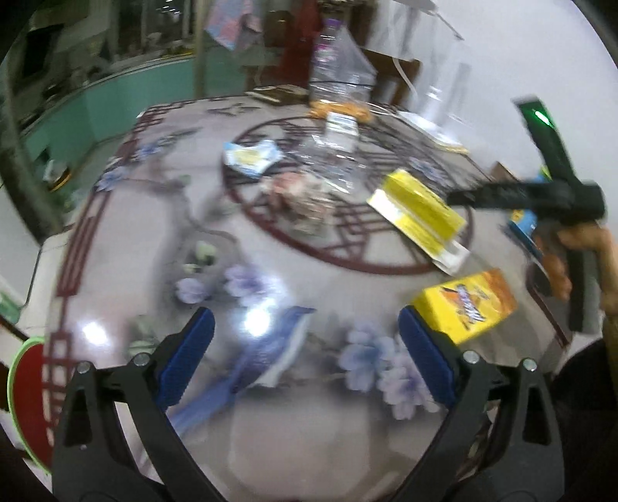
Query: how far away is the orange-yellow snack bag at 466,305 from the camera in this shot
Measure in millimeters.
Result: 176 mm
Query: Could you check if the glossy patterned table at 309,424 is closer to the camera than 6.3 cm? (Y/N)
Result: N
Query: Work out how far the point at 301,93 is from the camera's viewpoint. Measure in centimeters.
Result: 53.8 cm
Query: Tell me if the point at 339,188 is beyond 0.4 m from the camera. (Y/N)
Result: N
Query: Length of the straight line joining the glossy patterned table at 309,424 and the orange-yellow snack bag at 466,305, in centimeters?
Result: 16.7 cm
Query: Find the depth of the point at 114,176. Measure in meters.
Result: 0.282 m
